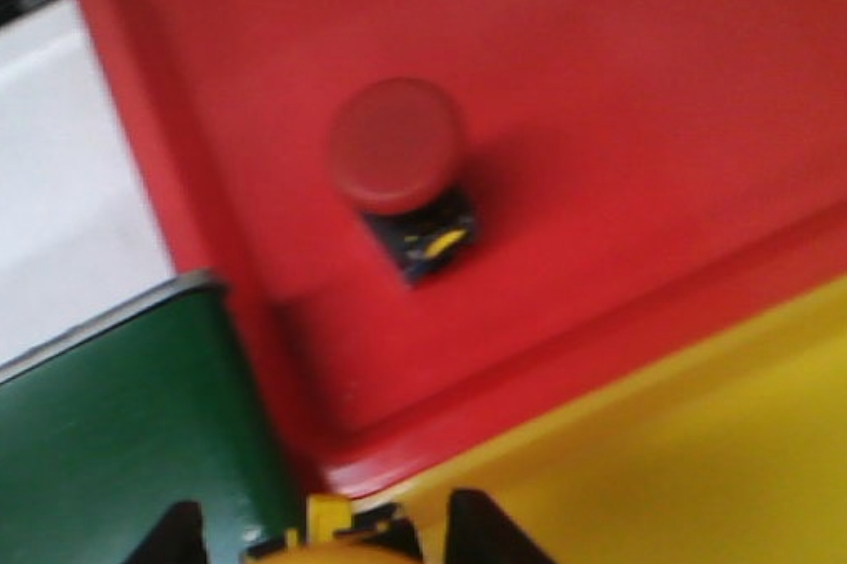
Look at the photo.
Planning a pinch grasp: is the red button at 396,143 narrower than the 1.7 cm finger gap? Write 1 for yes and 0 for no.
0

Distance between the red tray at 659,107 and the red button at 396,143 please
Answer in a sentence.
It comes to 12.5 cm.

